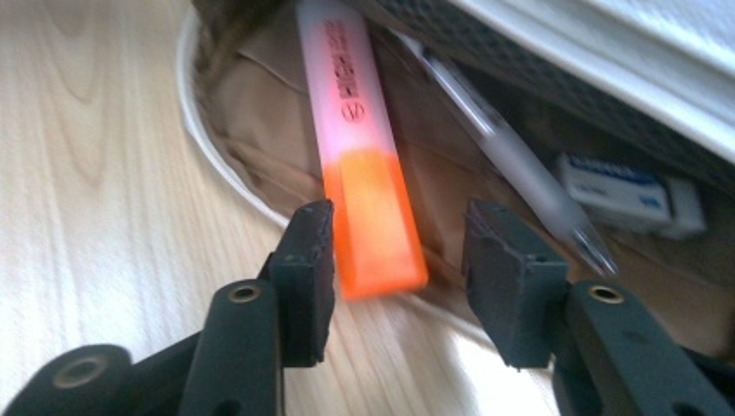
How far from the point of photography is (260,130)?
0.134 meters

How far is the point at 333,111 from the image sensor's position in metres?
0.126

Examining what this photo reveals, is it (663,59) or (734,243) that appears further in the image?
(734,243)

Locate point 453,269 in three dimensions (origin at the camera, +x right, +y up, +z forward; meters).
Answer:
(0.028, -0.020, 0.122)

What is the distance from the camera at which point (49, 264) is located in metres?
0.123

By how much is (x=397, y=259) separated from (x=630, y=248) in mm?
80

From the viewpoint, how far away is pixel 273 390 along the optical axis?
49 millimetres

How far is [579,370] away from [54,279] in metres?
0.149

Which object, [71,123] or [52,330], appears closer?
[52,330]

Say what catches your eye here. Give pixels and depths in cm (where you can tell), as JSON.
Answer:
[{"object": "white eraser", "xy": [628, 195], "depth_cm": 11.9}, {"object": "pink-and-orange highlighter", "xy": [364, 165], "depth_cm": 10.0}, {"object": "clear pen", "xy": [512, 165]}]

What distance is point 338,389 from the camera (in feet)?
0.366

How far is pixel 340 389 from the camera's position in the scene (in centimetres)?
11.2

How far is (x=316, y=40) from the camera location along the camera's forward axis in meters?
0.137

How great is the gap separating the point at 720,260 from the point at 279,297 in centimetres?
13.9

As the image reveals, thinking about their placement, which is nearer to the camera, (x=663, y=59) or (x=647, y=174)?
(x=663, y=59)

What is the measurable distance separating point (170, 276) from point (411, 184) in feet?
0.282

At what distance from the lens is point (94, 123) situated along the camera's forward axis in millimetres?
145

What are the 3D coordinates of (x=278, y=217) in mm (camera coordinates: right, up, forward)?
(-31, -3, 132)
